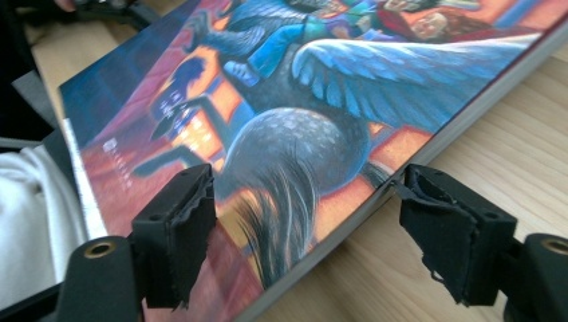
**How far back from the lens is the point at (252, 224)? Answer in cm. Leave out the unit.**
9.8

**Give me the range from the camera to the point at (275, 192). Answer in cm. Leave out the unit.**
10.1

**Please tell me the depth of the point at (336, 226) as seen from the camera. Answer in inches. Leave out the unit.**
3.5

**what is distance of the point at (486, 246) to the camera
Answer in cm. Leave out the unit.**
6.0

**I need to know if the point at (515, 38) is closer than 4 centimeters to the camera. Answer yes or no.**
no

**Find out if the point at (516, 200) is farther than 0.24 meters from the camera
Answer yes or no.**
no

